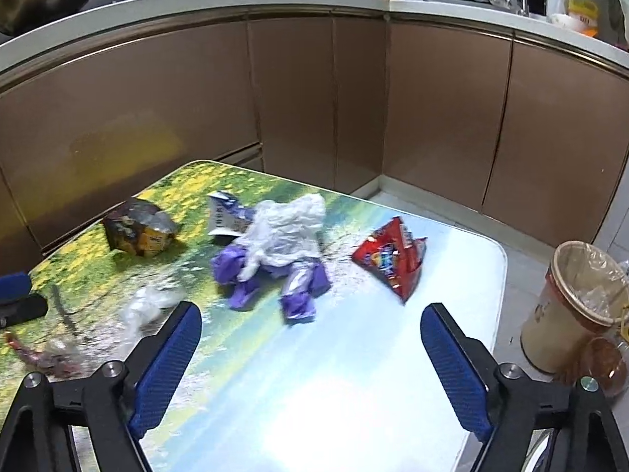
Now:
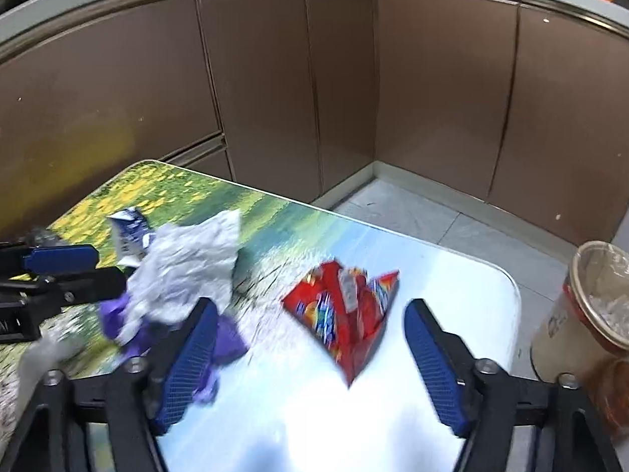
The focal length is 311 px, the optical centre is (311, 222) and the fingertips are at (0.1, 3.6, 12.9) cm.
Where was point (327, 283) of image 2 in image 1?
[389, 235]
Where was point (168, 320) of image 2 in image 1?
[278, 264]
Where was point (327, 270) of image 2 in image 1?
[389, 226]
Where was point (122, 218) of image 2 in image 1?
[219, 197]
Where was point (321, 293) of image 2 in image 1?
[382, 245]
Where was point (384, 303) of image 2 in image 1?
[420, 253]
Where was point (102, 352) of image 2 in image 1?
[206, 298]
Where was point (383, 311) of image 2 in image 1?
[420, 258]
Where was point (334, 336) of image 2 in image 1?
[393, 271]
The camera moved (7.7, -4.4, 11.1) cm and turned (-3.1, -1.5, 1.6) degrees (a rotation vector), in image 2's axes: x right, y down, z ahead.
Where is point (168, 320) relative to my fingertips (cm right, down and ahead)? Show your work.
Same point in image 1: (278, 264)
Lens distortion: too large to triangulate
Estimated depth ≈ 19.5 cm
Right of the camera ≈ -10.0 cm
Down from the camera ≈ 6.9 cm
From the fingertips = (right, down, depth) − fingertips = (-10.0, 6.9, 19.5) − (0.1, 3.6, 12.9) = (-10.1, 3.3, 6.6) cm
Between the fingers? no
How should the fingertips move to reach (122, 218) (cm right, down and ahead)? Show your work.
Same point in image 1: (219, 197)
Lens distortion: too large to triangulate
Estimated depth ≈ 25.7 cm
Right of the camera ≈ -18.0 cm
Down from the camera ≈ -0.4 cm
From the fingertips = (right, down, depth) − fingertips = (-18.0, -0.4, 25.7) − (0.1, 3.6, 12.9) = (-18.1, -4.0, 12.8) cm
Between the fingers? no
